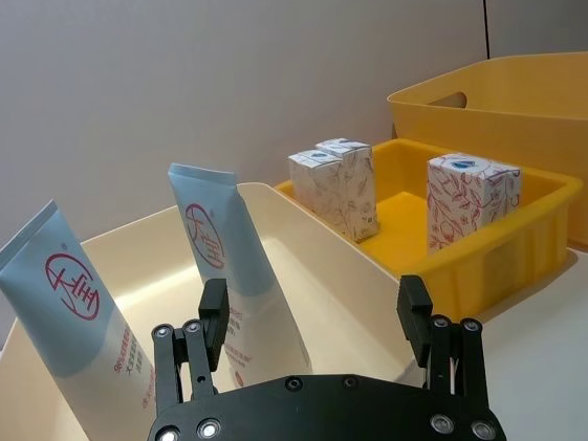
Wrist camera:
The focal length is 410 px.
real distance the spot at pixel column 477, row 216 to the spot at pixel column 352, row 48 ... 29.0cm.
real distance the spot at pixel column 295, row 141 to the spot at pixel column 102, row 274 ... 26.5cm.
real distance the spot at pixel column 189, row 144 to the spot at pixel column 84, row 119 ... 10.5cm.
